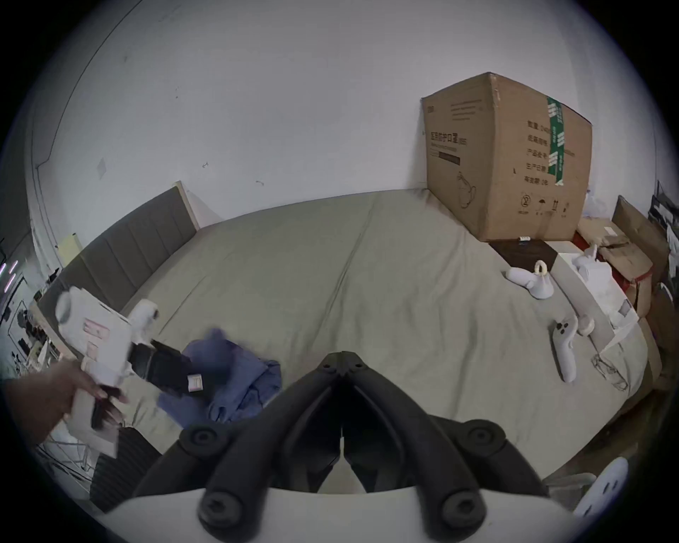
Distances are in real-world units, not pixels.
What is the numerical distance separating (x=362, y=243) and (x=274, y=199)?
752 mm

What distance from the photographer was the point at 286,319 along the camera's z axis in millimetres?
400

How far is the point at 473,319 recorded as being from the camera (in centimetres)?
31.8

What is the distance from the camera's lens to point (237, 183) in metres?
1.027

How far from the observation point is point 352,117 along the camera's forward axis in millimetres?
799

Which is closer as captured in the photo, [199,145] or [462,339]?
[462,339]

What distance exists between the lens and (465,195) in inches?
22.51

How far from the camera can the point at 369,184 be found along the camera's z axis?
1009 mm

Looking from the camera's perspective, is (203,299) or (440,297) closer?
(440,297)

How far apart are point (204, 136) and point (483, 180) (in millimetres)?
1383

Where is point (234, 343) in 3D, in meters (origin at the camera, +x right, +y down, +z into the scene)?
(-0.217, 0.147, 0.363)

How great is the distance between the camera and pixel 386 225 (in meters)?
0.659

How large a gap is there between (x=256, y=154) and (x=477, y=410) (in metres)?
1.291

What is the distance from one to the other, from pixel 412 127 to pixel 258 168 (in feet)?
2.803

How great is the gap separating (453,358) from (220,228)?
1.249 meters

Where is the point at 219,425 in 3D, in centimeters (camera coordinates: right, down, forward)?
(-4.3, 5.6, 5.0)

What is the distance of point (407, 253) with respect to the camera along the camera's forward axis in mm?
514

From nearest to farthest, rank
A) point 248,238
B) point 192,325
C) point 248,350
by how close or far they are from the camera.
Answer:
point 248,350 → point 192,325 → point 248,238

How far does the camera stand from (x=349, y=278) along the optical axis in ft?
1.548

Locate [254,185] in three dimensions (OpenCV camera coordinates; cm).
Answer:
(-49.8, -50.3, 103.8)

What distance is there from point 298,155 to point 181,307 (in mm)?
892

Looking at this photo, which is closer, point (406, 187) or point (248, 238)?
point (248, 238)

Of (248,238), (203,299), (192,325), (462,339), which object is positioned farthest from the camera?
(248,238)
